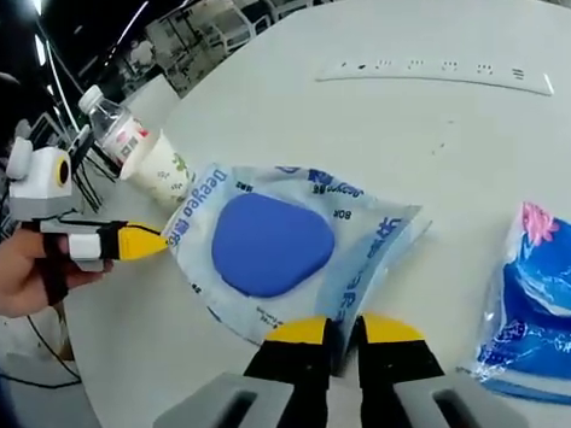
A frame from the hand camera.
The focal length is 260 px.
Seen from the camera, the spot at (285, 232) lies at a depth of 6.8 in.
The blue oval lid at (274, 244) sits 6.7 in from the camera.
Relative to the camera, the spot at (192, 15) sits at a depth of 137.9 in.
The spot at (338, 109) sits 9.6 in from the camera.
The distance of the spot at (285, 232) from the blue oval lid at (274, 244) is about 0.4 in.
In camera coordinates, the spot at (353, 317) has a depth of 4.4 in.
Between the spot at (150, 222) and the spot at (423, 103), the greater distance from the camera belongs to the spot at (150, 222).
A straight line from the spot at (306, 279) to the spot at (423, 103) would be 7.4 in long.
